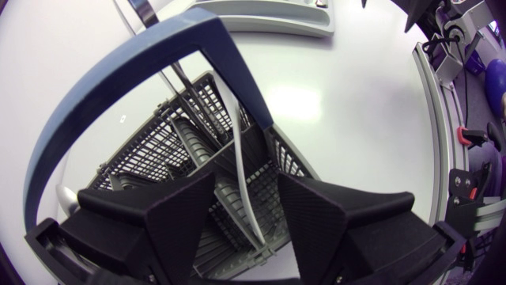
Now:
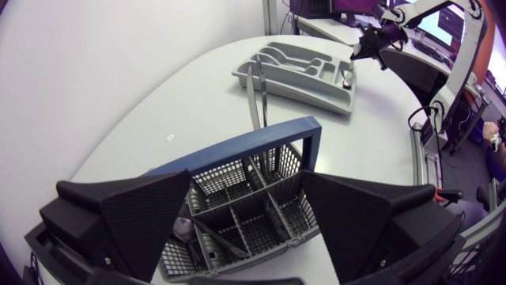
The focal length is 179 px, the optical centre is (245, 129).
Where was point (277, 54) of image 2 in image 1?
out of view
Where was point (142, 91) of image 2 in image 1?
hidden
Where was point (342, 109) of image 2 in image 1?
[321, 30]
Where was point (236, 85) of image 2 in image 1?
hidden
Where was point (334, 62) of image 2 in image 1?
out of view
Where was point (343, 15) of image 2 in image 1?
out of view
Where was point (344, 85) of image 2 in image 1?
[318, 4]
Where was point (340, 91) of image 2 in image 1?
[314, 10]
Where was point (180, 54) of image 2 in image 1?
[126, 25]
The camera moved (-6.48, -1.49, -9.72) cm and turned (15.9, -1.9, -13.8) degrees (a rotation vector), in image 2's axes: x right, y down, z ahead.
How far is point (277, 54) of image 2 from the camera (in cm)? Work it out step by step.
In image 1: out of view, so can't triangulate
Estimated depth ≈ 61.7 cm
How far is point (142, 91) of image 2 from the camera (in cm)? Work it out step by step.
In image 1: hidden, so can't triangulate
Estimated depth ≈ 60.9 cm
